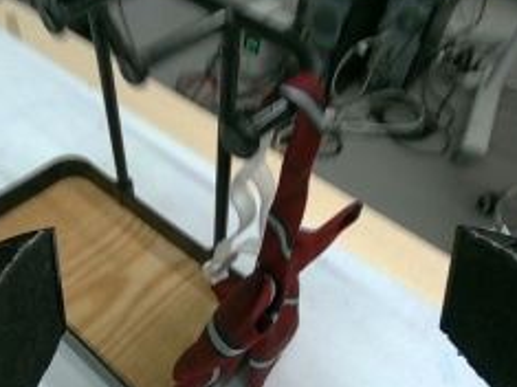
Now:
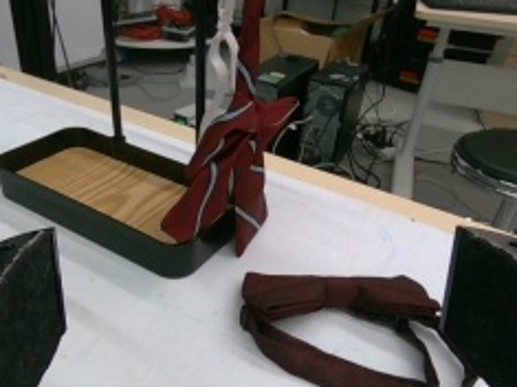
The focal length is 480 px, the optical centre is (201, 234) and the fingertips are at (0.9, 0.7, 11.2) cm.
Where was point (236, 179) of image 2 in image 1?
[255, 333]
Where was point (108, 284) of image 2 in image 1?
out of view
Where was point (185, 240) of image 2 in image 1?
out of view
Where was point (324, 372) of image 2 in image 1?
out of view
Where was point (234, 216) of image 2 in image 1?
[249, 366]
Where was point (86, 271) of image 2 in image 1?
out of view
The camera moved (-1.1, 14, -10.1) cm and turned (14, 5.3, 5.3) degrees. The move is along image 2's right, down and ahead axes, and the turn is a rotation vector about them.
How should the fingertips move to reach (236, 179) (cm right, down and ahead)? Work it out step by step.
In image 1: (255, 333)
Lens distortion: small
Without the rotation = (255, 333) rotated by (-14, -5.3, -5.3) degrees = (228, 459)
Disparity in y = 459 - 179 = 280 px
Pixels from centre = 459 - 234 = 225 px
Depth = (focal length · move down - pixels from centre · move ahead) / disparity = (480 · 14 - 225 · (-10.1)) / 280 = (6720 - (-2272.5)) / 280 = 8992.5 / 280 = 32.1 cm
Right of the camera = (x - centre x) · depth / focal length = (236 - 201) · 32.1 / 480 = 2.3 cm
Down from the camera = (y - centre y) · depth / focal length = (179 - 234) · 32.1 / 480 = -3.7 cm
From the fingertips = (right, down, depth) - fingertips = (2.3, -3.7, 32.1) - (0.9, 0.7, 11.2) = (1.4, -4.4, 20.9) cm
If I closed now, would that point be between the fingertips? no
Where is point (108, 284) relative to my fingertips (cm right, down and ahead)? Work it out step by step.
In image 1: out of view, so can't triangulate
Depth by eye ≈ 31.8 cm
Right of the camera = (x - centre x) · depth / focal length = (108 - 201) · 31.8 / 480 = -6.2 cm
Down from the camera = (y - centre y) · depth / focal length = (284 - 234) · 31.8 / 480 = 3.3 cm
From the fingertips = (right, down, depth) - fingertips = (-6.2, 3.3, 31.8) - (0.9, 0.7, 11.2) = (-7.1, 2.6, 20.6) cm
If I closed now, would that point be between the fingertips? no
